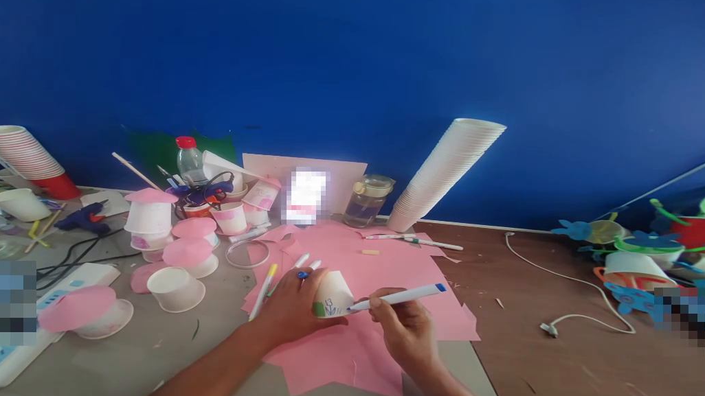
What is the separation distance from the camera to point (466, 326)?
1.216ft

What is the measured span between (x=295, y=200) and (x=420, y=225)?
1.104 feet

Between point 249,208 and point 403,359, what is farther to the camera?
point 249,208

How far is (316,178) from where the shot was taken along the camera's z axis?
483 mm

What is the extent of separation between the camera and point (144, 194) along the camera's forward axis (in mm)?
273

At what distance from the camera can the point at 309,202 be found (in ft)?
1.560

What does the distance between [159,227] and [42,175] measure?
0.394 metres

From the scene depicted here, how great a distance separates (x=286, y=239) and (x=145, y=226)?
255 millimetres

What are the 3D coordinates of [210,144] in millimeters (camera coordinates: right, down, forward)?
(-269, -142, 385)

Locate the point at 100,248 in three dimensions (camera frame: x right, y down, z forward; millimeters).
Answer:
(-488, 127, 308)

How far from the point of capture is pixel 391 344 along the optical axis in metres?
0.227

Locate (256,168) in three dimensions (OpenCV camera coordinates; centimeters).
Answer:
(-20.5, -8.8, 45.0)

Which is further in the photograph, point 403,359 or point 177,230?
point 177,230

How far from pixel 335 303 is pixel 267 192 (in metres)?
0.303

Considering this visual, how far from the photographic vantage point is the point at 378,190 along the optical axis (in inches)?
18.06

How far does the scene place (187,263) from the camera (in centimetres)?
27.2

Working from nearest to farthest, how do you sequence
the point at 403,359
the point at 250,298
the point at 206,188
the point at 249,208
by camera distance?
the point at 403,359 < the point at 250,298 < the point at 206,188 < the point at 249,208

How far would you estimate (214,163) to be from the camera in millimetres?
379

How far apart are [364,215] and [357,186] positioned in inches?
3.87

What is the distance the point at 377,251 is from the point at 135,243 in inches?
17.60

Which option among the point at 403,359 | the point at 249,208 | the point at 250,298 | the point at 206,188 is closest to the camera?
the point at 403,359

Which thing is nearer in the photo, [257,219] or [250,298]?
[250,298]

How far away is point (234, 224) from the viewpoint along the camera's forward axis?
388 mm
